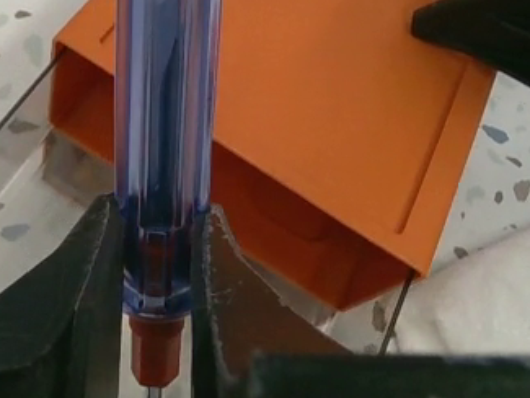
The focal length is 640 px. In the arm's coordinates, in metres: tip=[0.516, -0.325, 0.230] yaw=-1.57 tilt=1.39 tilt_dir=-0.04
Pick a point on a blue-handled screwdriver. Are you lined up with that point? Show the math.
Blue-handled screwdriver: pixel (168, 10)
Spot straight below the gripper: (159, 214)
Error right in the picture ~ -0.007 m
Error up in the picture ~ 0.020 m
Picture right, in the arm's axes = (cos(yaw), sin(yaw)) = (cos(-1.57), sin(-1.57)) = (0.001, -1.000)
Picture up, in the arm's axes = (-sin(yaw), cos(yaw)) = (1.000, 0.001)
Move = error right * picture right + error up * picture up = -0.007 * (0.001, -1.000) + 0.020 * (1.000, 0.001) = (0.020, 0.007) m
Goal = tip + move = (0.516, -0.325) + (0.020, 0.007) = (0.536, -0.318) m
Length of the move = sqrt(0.020**2 + 0.007**2) = 0.021 m
Lined up (within 0.02 m)? 0.021 >= 0.02, so no
